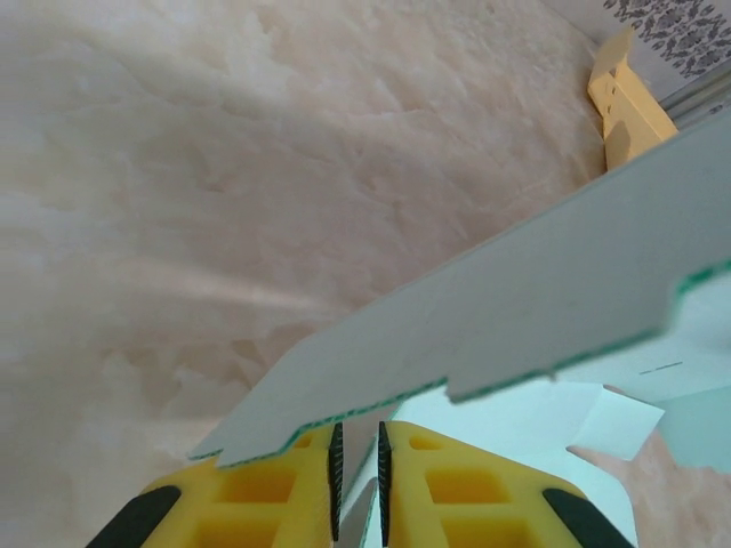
Guess how far the spot at pixel (306,57) is from the lens. Answer in cm.
25.1 cm.
In terms of depth, which comes first from the camera: the spot at pixel (443,57) or the spot at pixel (73,466)?
The spot at pixel (73,466).
Which is the more distant of the spot at pixel (98,343) and the spot at pixel (472,47)?
The spot at pixel (472,47).
Which lies at a shorter distance from the camera: the spot at pixel (408,478) or the spot at pixel (241,170)?
The spot at pixel (408,478).
Measure how far the spot at pixel (408,478) and the spot at pixel (472,47) are from each other. Answer in cm.
38.5 cm.
What's the straight distance from the spot at pixel (241,170) over to the spot at pixel (73,466)? Answer in cm.
12.8 cm.
Give me the direct distance from the spot at pixel (443,57) to the spot at pixel (98,343). Answer in cm.
30.7 cm.
